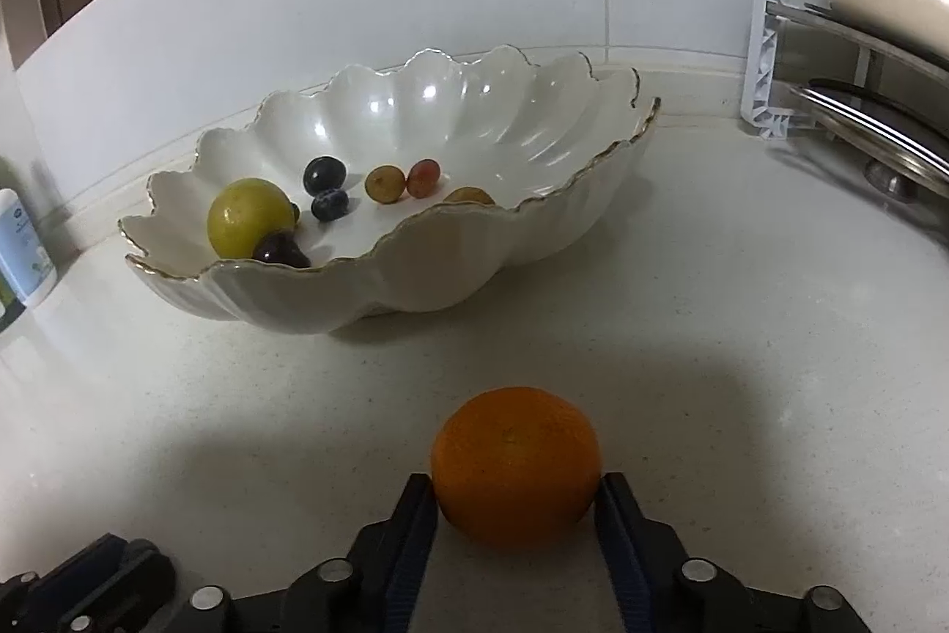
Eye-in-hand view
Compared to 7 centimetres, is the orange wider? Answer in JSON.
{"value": false}
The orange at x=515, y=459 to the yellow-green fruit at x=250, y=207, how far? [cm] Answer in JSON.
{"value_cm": 17.8}
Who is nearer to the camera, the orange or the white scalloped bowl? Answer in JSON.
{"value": "orange"}
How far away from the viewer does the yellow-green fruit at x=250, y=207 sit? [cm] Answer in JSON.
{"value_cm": 18.2}
